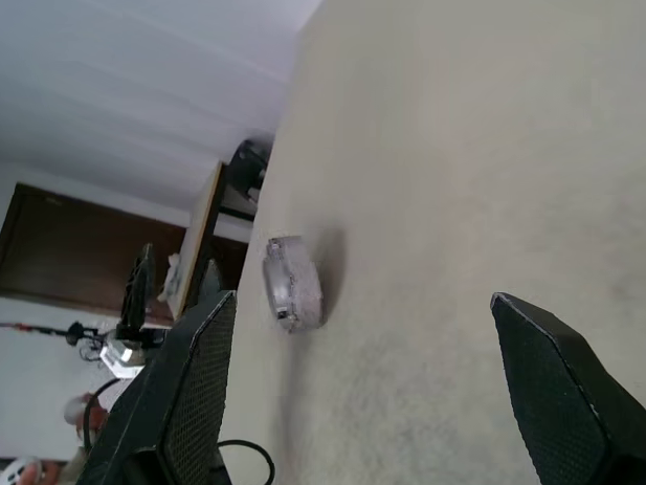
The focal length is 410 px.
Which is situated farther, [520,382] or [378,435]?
[378,435]

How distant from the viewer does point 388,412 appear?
25.5 centimetres

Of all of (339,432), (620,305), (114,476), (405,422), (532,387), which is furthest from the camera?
(339,432)

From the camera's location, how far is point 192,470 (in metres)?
0.068

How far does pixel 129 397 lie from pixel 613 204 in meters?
0.177

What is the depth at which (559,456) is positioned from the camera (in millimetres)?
73

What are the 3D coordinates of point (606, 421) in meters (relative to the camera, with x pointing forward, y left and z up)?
(0.064, -0.044, -0.028)

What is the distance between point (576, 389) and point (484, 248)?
0.511 ft

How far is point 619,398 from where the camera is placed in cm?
6.7

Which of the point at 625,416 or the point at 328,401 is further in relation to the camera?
the point at 328,401

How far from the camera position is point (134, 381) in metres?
0.071

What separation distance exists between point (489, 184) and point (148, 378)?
20.6 centimetres

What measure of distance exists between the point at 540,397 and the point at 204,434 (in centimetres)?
6.5

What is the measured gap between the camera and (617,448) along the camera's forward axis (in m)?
0.060

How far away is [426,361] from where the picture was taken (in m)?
0.236

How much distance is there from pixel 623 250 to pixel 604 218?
0.016 m

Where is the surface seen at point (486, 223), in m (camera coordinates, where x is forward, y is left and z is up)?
(0.221, -0.087, 0.010)

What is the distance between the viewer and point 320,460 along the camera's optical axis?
12.43 inches

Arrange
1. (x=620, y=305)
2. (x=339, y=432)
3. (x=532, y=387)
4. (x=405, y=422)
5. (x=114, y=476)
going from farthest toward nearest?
(x=339, y=432) > (x=405, y=422) > (x=620, y=305) > (x=532, y=387) > (x=114, y=476)

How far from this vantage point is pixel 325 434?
1.053 feet

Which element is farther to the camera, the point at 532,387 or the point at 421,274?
the point at 421,274

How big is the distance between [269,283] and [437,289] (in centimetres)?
17.3

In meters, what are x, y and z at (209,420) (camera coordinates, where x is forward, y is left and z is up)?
(0.078, 0.022, -0.034)
